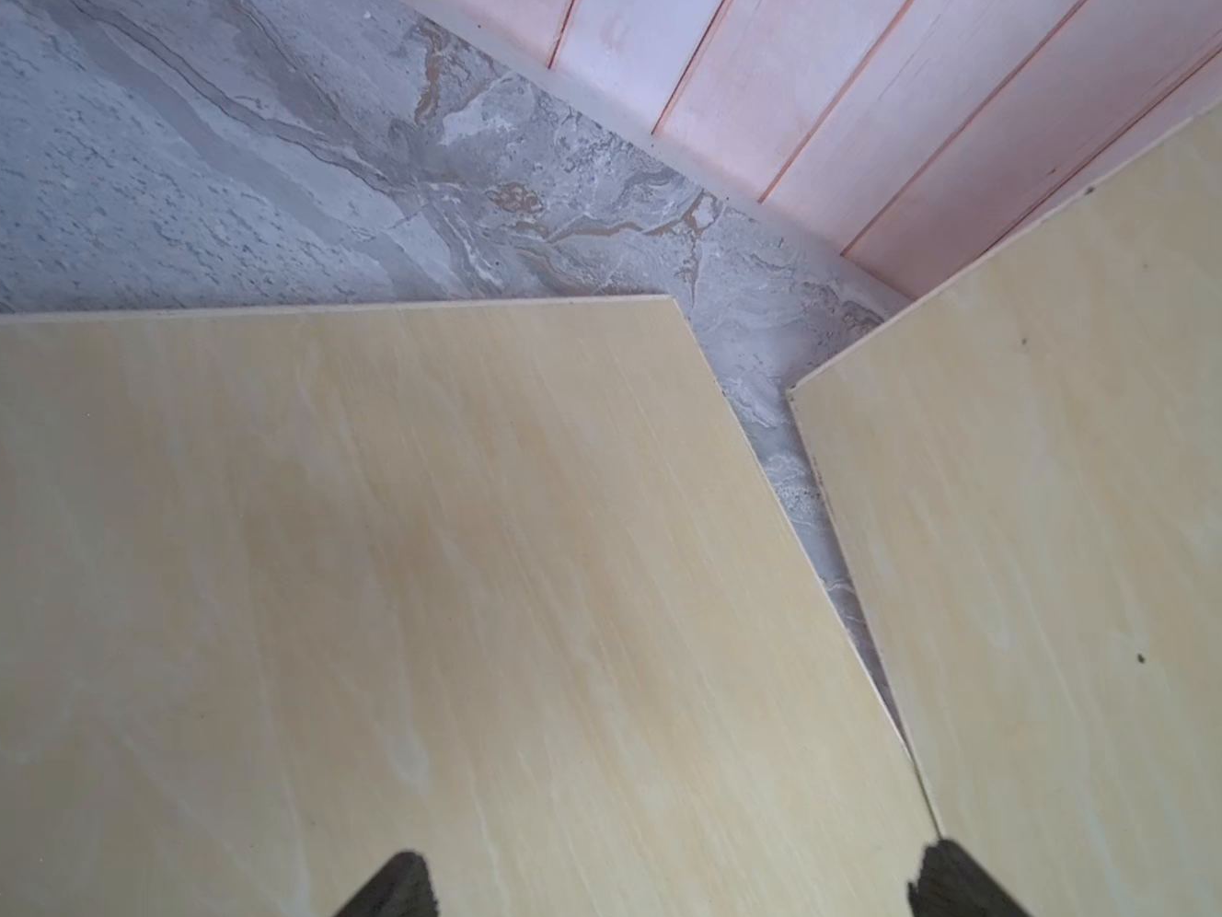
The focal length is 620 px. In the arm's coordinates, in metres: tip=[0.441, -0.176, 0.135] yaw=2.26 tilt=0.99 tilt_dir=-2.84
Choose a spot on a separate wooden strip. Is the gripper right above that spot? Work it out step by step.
Separate wooden strip: at (1174, 3)
Where the gripper would land: (514, 846)
Offset right in the picture ≈ 0.229 m
Offset up in the picture ≈ 0.325 m
Picture right, in the arm's axes = (cos(yaw), sin(yaw)) = (cos(2.26), sin(2.26)) = (-0.636, 0.772)
Picture up, in the arm's axes = (-sin(yaw), cos(yaw)) = (-0.772, -0.636)
Move = offset right * picture right + offset up * picture up = 0.229 * (-0.636, 0.772) + 0.325 * (-0.772, -0.636) = (-0.397, -0.030) m
Goal = tip + move = (0.441, -0.176) + (-0.397, -0.030) = (0.044, -0.206) m
Distance to move = sqrt((-0.397)^2 + (-0.030)^2) = 0.398 m
Lined up (within 0.02 m)? 0.398 >= 0.02, so no
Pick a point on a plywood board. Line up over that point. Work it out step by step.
Plywood board: at (266, 597)
Where the gripper would land: (514, 846)
Offset right in the picture ≈ -0.070 m
Offset up in the picture ≈ 0.056 m
Picture right, in the arm's axes = (cos(yaw), sin(yaw)) = (cos(2.26), sin(2.26)) = (-0.636, 0.772)
Picture up, in the arm's axes = (-sin(yaw), cos(yaw)) = (-0.772, -0.636)
Move = offset right * picture right + offset up * picture up = -0.070 * (-0.636, 0.772) + 0.056 * (-0.772, -0.636) = (0.001, -0.090) m
Goal = tip + move = (0.441, -0.176) + (0.001, -0.090) = (0.442, -0.266) m
Distance to move = sqrt(0.001^2 + (-0.090)^2) = 0.090 m
Lined up already (within 0.02 m)? 0.090 >= 0.02, so no
